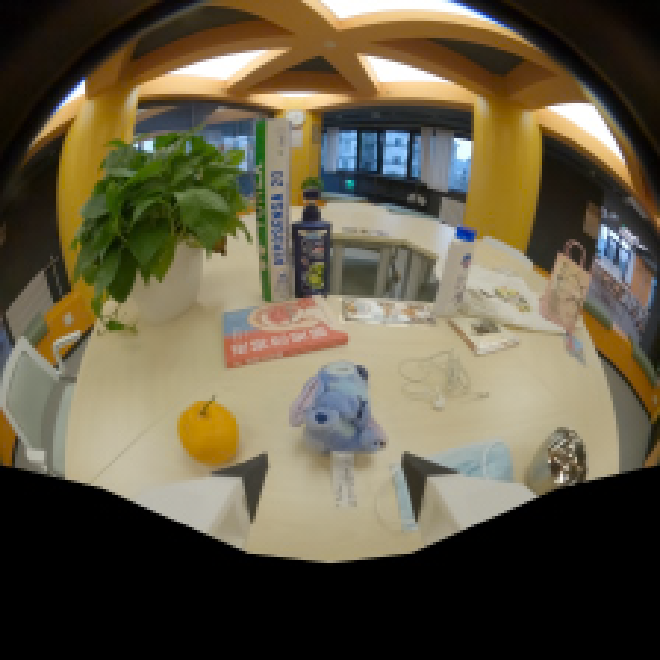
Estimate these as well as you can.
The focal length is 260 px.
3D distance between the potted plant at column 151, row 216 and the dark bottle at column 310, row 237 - 0.296 m
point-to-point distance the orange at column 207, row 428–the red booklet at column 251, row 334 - 0.225 m
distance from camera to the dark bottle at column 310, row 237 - 0.472 m
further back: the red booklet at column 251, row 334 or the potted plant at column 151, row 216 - the red booklet
